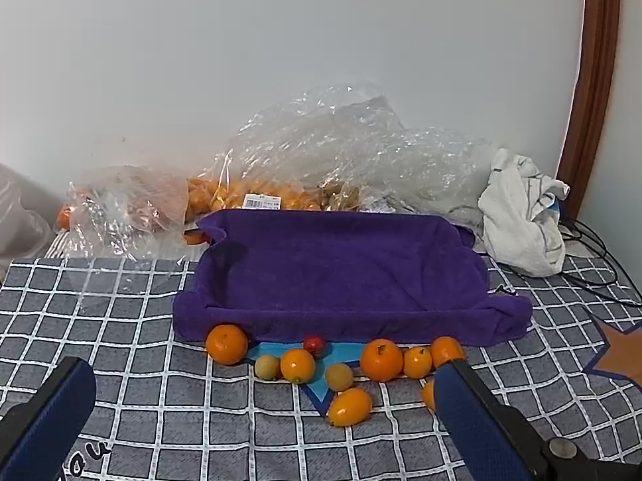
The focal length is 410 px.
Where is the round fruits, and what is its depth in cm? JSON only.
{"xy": [382, 360], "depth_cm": 36.4}
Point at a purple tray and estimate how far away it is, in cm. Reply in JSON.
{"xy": [339, 275], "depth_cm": 50.5}
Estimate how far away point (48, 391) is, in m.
0.08
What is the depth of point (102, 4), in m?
0.53
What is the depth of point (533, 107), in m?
0.63
